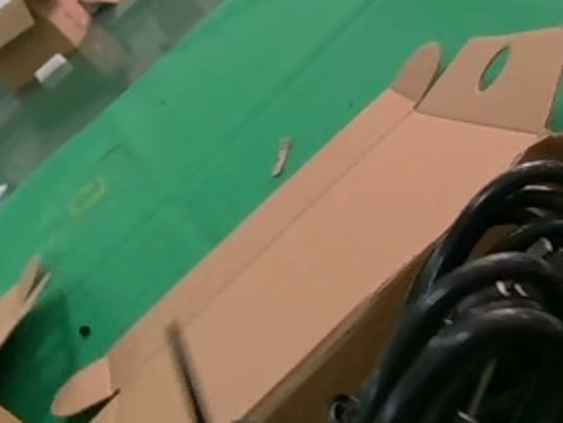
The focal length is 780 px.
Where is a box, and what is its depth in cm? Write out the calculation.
Location: (44, 22)
Opposite edges: (7, 2), (53, 56)
Size in pixels = sqrt((53 - 7)**2 + (56 - 2)**2) = 71 px
Physical size ~ 35.5 cm
Distance = focal length * physical size / size in pixels = 780 * 35.5 / 71 = 390.0 cm
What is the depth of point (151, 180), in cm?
61.8
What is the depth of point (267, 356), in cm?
30.2
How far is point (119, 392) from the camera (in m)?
0.43
